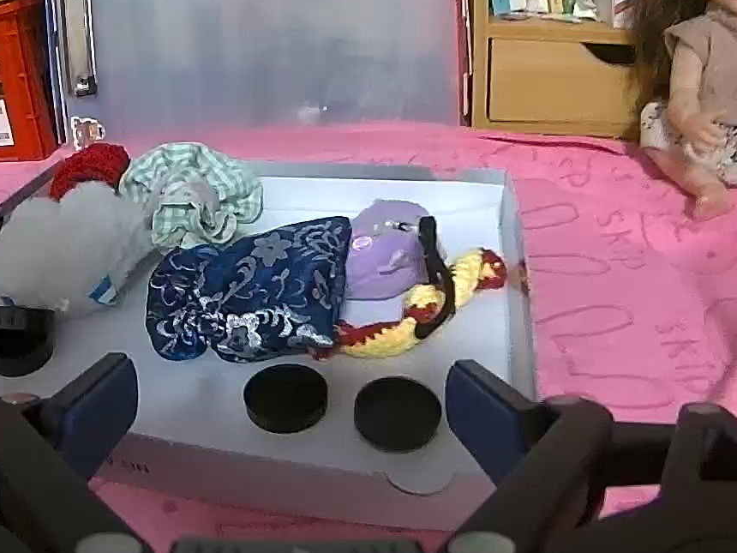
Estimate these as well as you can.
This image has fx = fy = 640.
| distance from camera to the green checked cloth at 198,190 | 34.2 centimeters. |
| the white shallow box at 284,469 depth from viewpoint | 18.9 centimeters. |
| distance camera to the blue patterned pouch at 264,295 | 26.2 centimeters. |
